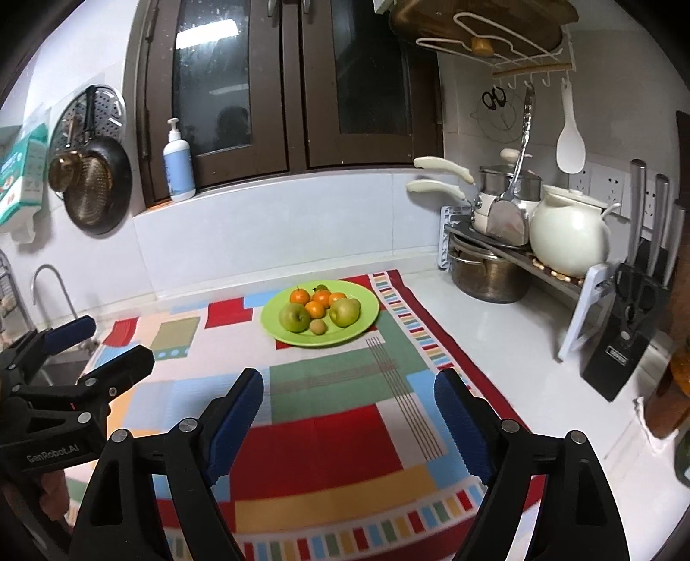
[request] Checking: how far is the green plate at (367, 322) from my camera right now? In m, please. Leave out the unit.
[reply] 0.449
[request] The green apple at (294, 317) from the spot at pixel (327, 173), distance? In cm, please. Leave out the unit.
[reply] 32.9
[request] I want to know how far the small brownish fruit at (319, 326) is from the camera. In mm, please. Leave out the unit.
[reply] 439
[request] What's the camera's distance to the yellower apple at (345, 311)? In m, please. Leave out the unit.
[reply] 0.446
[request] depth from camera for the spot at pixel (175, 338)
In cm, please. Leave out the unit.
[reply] 45.6
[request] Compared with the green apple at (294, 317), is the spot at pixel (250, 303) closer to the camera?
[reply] no
